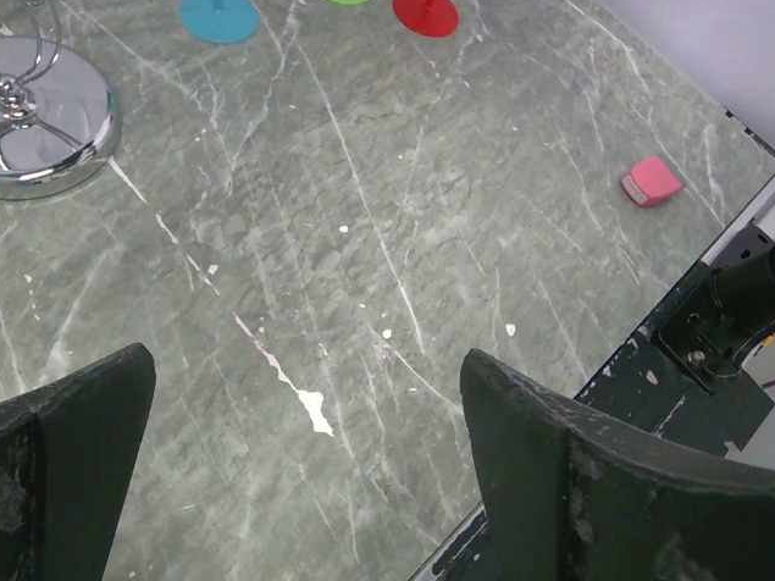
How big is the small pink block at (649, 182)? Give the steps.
Real size: about 4.9 cm
Endpoints: (630, 197), (669, 168)
Size in pixels = sqrt((669 - 630)^2 + (197 - 168)^2) = 49 px
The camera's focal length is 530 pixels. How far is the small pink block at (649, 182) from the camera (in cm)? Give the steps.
Distance = focal length * real size / size in pixels = 530 * 4.9 / 49 = 53.0 cm
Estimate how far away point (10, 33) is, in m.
0.449
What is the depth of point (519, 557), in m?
0.103
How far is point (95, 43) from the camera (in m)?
0.462
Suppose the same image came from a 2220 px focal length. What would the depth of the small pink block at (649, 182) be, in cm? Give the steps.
Distance = focal length * real size / size in pixels = 2220 * 4.9 / 49 = 222.0 cm
